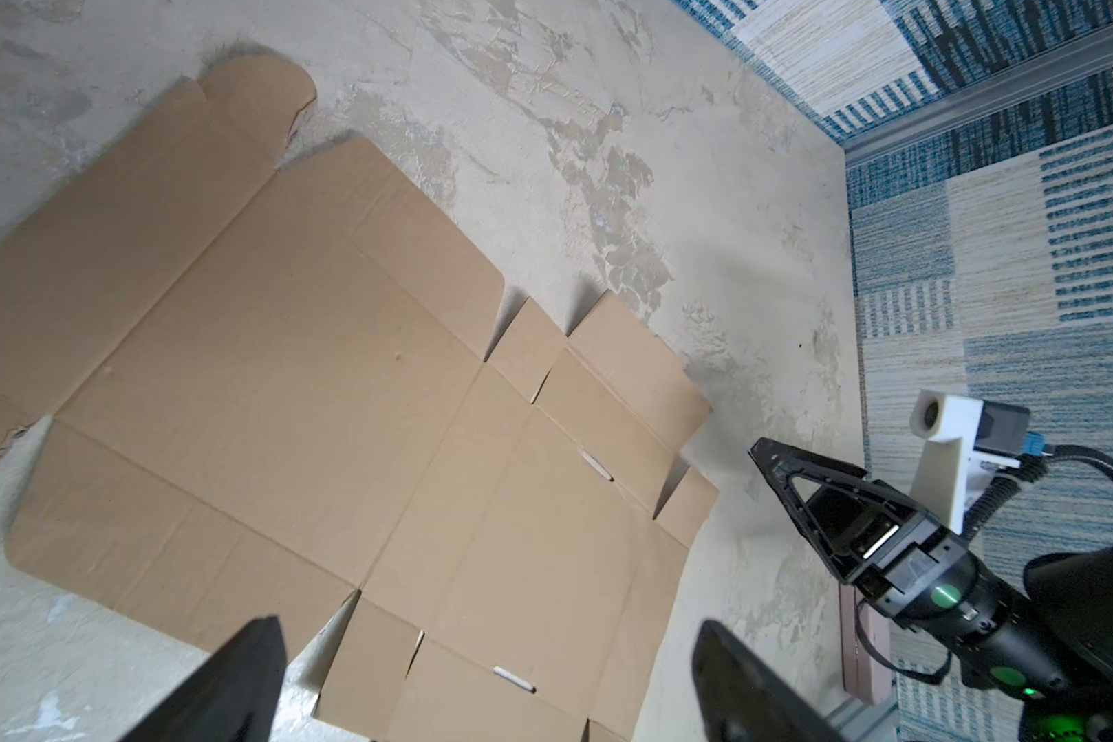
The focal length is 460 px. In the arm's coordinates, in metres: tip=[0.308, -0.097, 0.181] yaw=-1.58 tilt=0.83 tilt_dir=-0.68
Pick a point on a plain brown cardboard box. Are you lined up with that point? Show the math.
Plain brown cardboard box: at (243, 322)
Spot straight below the gripper: (307, 538)
Error right in the picture ~ -0.035 m
Error up in the picture ~ 0.097 m
Picture right, in the arm's axes = (cos(yaw), sin(yaw)) = (cos(-1.58), sin(-1.58)) = (-0.009, -1.000)
Picture up, in the arm's axes = (-sin(yaw), cos(yaw)) = (1.000, -0.009)
Move = error right * picture right + error up * picture up = -0.035 * (-0.009, -1.000) + 0.097 * (1.000, -0.009) = (0.097, 0.034) m
Target = tip + move = (0.308, -0.097) + (0.097, 0.034) = (0.405, -0.063) m
Distance to move = sqrt(0.097**2 + 0.034**2) = 0.103 m
Lined up (within 0.02 m)? 0.103 >= 0.02, so no
